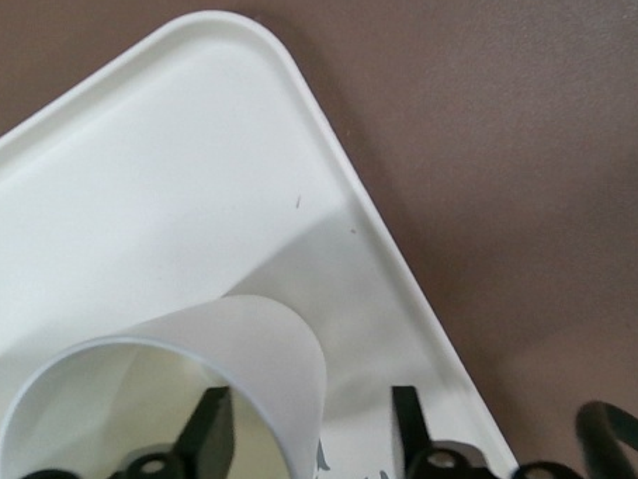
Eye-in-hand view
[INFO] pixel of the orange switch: Not visible.
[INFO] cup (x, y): (266, 346)
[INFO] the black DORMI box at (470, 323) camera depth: Not visible.
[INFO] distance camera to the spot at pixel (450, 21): 18.1 cm.
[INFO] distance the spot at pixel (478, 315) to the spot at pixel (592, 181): 6.1 cm.
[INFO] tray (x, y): (145, 156)
